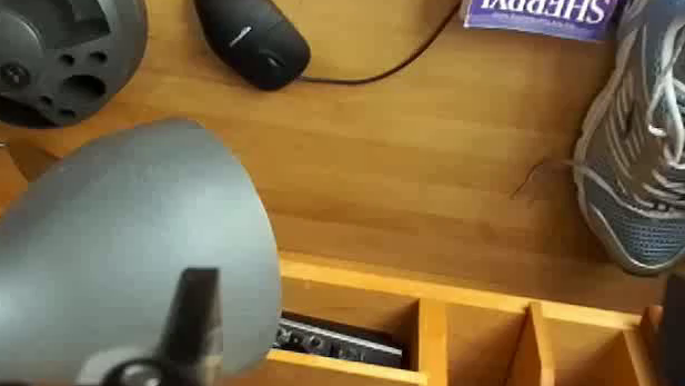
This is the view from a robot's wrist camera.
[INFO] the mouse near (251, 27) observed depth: 62 cm.
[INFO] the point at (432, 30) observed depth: 63 cm.
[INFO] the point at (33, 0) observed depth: 59 cm.
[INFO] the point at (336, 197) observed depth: 72 cm.
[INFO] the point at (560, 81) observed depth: 64 cm.
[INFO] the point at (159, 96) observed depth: 68 cm.
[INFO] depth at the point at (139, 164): 34 cm.
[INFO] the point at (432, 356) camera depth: 48 cm.
